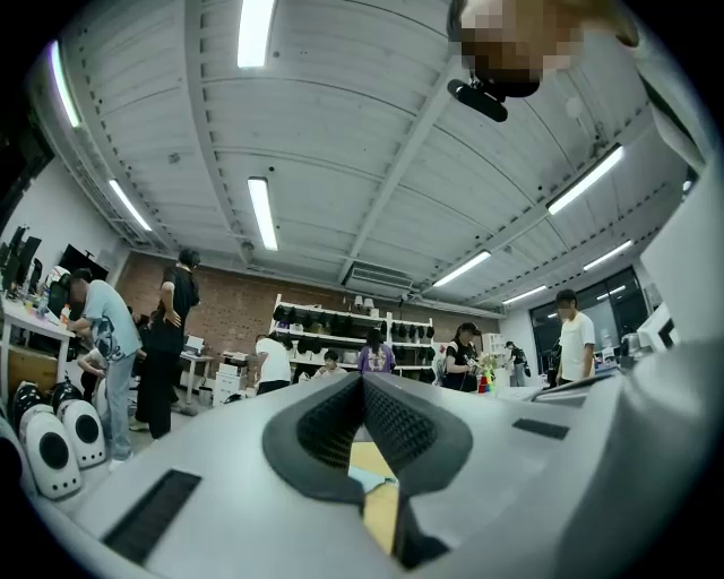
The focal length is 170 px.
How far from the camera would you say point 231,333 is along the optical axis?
2.784m

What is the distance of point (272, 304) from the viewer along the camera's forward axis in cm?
322.5

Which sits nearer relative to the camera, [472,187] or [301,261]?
[472,187]

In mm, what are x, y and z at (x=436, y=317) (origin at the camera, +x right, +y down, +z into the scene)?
(2045, 731, 4349)

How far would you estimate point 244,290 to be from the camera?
314.2cm

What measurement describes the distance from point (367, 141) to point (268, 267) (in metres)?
3.195

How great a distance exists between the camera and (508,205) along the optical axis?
1.723m

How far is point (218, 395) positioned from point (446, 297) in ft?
18.263

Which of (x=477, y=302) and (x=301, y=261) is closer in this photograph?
(x=301, y=261)

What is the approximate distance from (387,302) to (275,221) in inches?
114.78

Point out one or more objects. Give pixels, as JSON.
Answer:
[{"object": "pouch", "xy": [364, 481]}]

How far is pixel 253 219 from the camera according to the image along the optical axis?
2.340 meters

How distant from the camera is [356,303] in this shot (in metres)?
3.144

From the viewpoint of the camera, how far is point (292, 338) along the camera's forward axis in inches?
101.98

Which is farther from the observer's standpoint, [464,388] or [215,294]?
[215,294]

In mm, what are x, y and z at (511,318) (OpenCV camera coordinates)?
(5082, 948, 4589)

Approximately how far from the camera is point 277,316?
2.542 meters

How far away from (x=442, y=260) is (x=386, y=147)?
2338 millimetres
